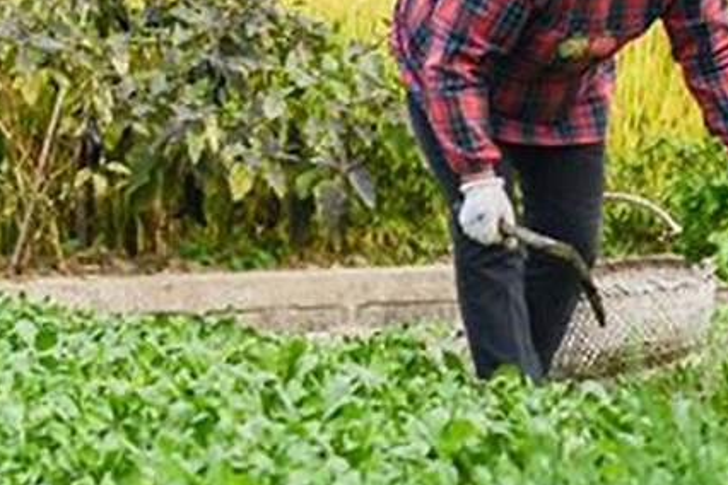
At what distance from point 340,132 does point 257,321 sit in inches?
28.2

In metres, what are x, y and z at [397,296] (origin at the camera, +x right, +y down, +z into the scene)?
(0.11, 0.18, 8.84)

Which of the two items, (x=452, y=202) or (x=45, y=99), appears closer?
(x=452, y=202)

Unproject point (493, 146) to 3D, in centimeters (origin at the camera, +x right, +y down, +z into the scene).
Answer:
(27, -20, 551)

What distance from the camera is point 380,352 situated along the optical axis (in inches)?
224

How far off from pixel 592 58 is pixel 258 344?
97cm

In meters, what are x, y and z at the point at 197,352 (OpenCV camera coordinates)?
(-0.36, 0.24, 5.66)

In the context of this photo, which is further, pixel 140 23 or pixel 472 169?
pixel 140 23

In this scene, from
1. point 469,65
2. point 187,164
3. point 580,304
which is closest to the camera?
point 469,65

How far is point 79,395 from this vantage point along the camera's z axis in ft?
16.4

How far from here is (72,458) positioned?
4226mm

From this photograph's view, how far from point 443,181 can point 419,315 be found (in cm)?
316

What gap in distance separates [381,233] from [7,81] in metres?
1.40

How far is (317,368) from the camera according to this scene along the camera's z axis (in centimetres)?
526

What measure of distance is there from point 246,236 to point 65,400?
13.9 ft

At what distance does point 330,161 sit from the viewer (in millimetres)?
8724

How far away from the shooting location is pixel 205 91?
873 cm

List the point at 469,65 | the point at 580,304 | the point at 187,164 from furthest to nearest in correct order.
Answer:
the point at 187,164
the point at 580,304
the point at 469,65

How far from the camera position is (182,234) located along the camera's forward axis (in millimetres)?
9045

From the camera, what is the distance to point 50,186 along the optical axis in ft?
28.9

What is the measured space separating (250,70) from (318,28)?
40 cm

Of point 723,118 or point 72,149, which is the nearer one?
point 723,118

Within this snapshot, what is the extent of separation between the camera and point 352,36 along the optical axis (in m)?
9.89
